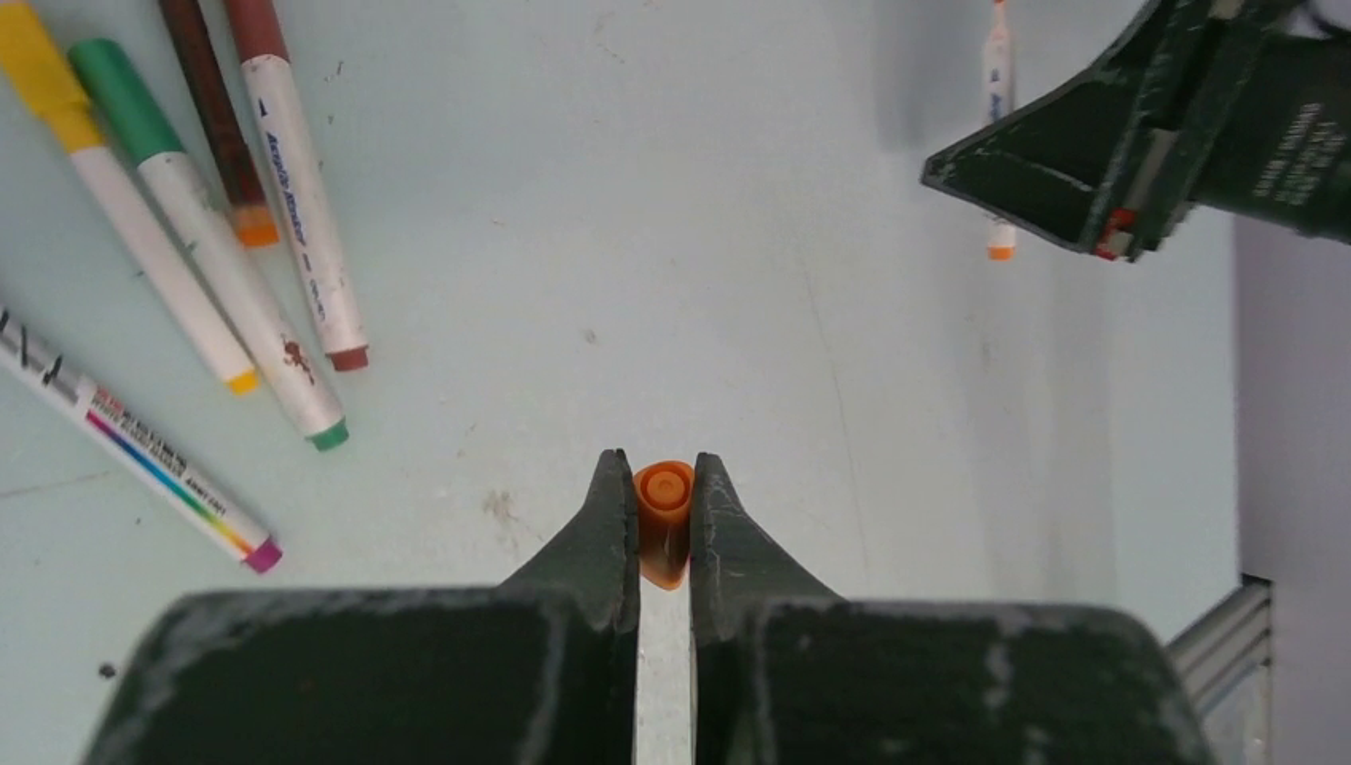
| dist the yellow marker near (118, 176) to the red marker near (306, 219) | 0.044 m |
